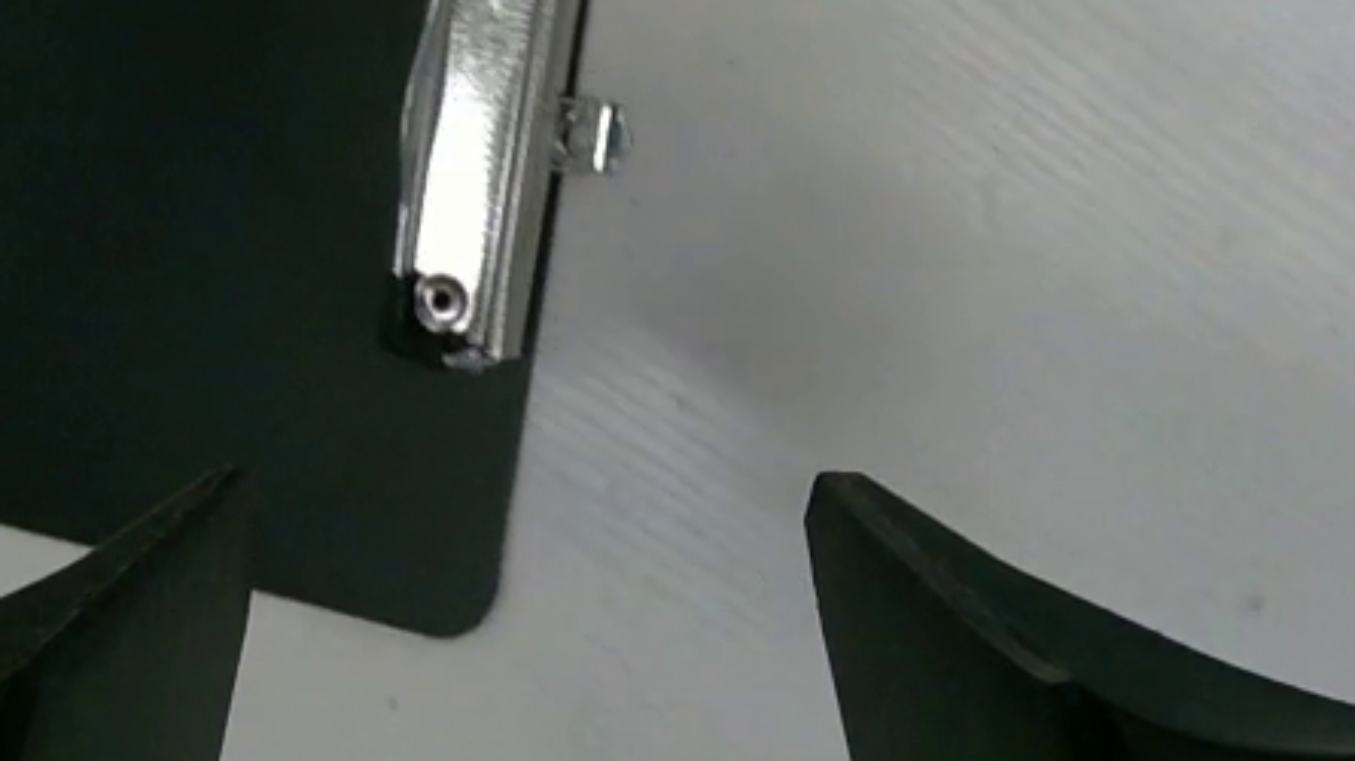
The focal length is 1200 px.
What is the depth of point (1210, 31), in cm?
19.9
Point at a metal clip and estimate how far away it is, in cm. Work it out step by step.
Pixel: (491, 117)
Opposite edges: (409, 94), (625, 131)
Apparent span = sqrt((625 - 409)**2 + (131 - 94)**2) = 219 px
Actual span ~ 4.2 cm
Distance = focal length * actual span / apparent span = 1200 * 4.2 / 219 = 23.0 cm
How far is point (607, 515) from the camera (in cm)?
23.8
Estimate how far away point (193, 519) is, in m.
0.129
